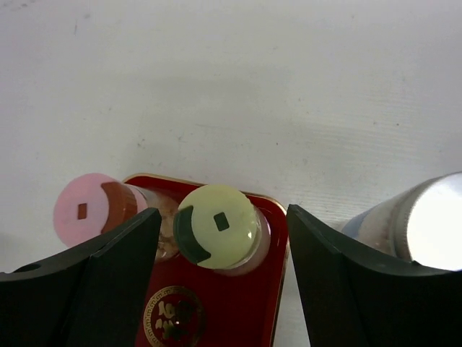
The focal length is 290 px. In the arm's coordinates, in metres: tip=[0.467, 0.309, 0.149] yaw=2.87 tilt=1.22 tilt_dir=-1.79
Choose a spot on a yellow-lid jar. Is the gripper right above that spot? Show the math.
Yellow-lid jar: at (216, 228)
Going straight down, the gripper lands at: (224, 215)
Error right in the image ≈ -0.004 m
Error up in the image ≈ -0.006 m
Image right, in the arm's axes = (cos(yaw), sin(yaw)) = (cos(2.87), sin(2.87)) = (-0.963, 0.268)
Image up, in the arm's axes = (-sin(yaw), cos(yaw)) = (-0.268, -0.963)
Move = error right × image right + error up × image up = -0.004 × (-0.963, 0.268) + (-0.006) × (-0.268, -0.963) = (0.005, 0.005) m
Goal = tip + move = (0.467, 0.309) + (0.005, 0.005) = (0.472, 0.314) m
Length of the move = √(0.005² + 0.005²) = 0.007 m
Lined up (within 0.02 m)? 0.007 < 0.02, so yes
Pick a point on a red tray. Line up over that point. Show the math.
Red tray: at (216, 318)
Going straight down, the gripper lands at: (224, 215)
Error right in the image ≈ -0.026 m
Error up in the image ≈ -0.064 m
Image right, in the arm's axes = (cos(yaw), sin(yaw)) = (cos(2.87), sin(2.87)) = (-0.963, 0.268)
Image up, in the arm's axes = (-sin(yaw), cos(yaw)) = (-0.268, -0.963)
Move = error right × image right + error up × image up = -0.026 × (-0.963, 0.268) + (-0.064) × (-0.268, -0.963) = (0.042, 0.055) m
Goal = tip + move = (0.467, 0.309) + (0.042, 0.055) = (0.509, 0.364) m
Length of the move = √(0.042² + 0.055²) = 0.069 m
Lined up to begin with (within 0.02 m)? 0.069 ≥ 0.02, so no
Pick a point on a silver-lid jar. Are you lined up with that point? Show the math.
Silver-lid jar: at (433, 224)
Going straight down, the gripper lands at: (224, 215)
Error right in the image ≈ 0.087 m
Error up in the image ≈ -0.014 m
Image right, in the arm's axes = (cos(yaw), sin(yaw)) = (cos(2.87), sin(2.87)) = (-0.963, 0.268)
Image up, in the arm's axes = (-sin(yaw), cos(yaw)) = (-0.268, -0.963)
Move = error right × image right + error up × image up = 0.087 × (-0.963, 0.268) + (-0.014) × (-0.268, -0.963) = (-0.080, 0.037) m
Goal = tip + move = (0.467, 0.309) + (-0.080, 0.037) = (0.387, 0.346) m
Length of the move = √((-0.080)² + 0.037²) = 0.088 m
Lined up (within 0.02 m)? 0.088 ≥ 0.02, so no
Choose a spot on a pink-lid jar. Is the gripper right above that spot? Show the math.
Pink-lid jar: at (85, 210)
Going straight down, the gripper lands at: (224, 215)
Error right in the image ≈ -0.084 m
Error up in the image ≈ 0.006 m
Image right, in the arm's axes = (cos(yaw), sin(yaw)) = (cos(2.87), sin(2.87)) = (-0.963, 0.268)
Image up, in the arm's axes = (-sin(yaw), cos(yaw)) = (-0.268, -0.963)
Move = error right × image right + error up × image up = -0.084 × (-0.963, 0.268) + 0.006 × (-0.268, -0.963) = (0.079, -0.028) m
Goal = tip + move = (0.467, 0.309) + (0.079, -0.028) = (0.546, 0.281) m
Length of the move = √(0.079² + (-0.028)²) = 0.084 m
Lined up (within 0.02 m)? 0.084 ≥ 0.02, so no
